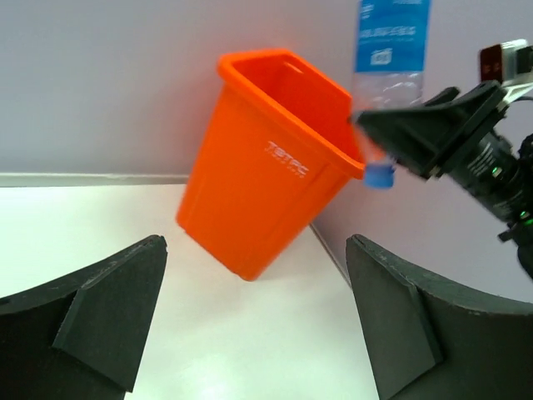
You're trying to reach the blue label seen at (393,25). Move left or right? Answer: My answer: right.
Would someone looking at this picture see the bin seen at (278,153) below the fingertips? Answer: No.
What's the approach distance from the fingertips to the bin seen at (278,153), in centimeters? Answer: 31 cm in the pointing direction.
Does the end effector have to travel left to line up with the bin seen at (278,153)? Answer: No
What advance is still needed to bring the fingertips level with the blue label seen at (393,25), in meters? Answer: Still 0.24 m.
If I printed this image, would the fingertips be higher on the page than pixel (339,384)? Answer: Yes.
